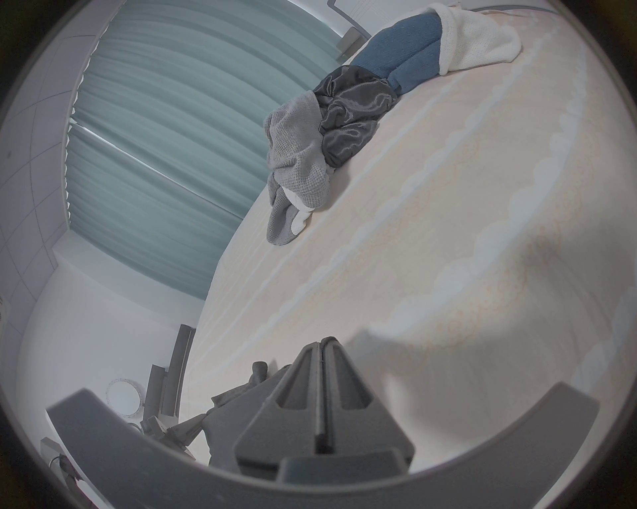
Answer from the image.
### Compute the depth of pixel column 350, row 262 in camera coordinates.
137 mm

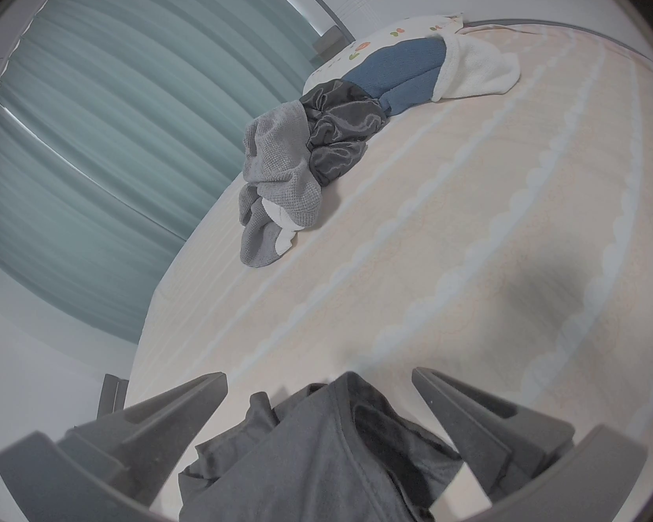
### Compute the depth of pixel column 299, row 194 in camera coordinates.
212 mm

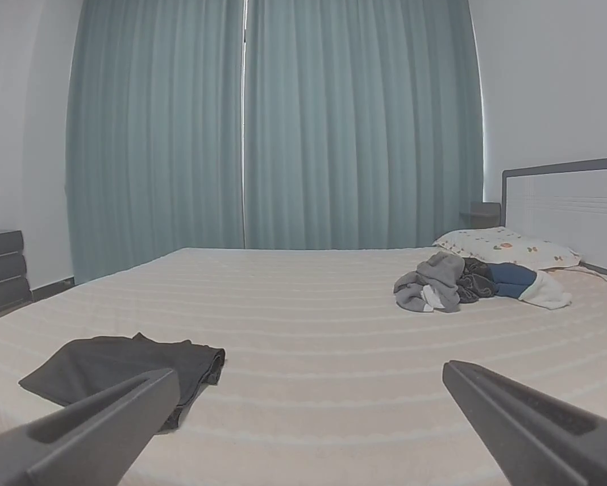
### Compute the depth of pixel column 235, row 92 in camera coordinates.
1877 mm

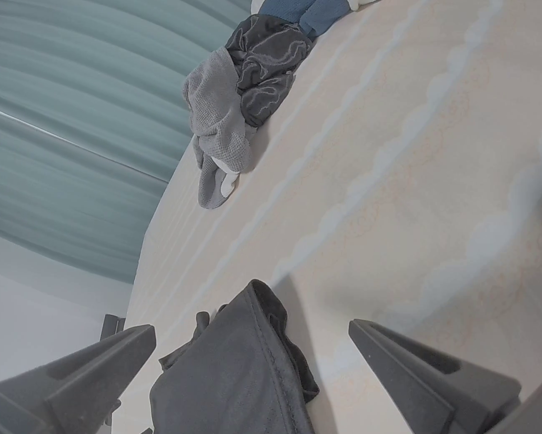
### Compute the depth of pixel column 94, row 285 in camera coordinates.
1955 mm

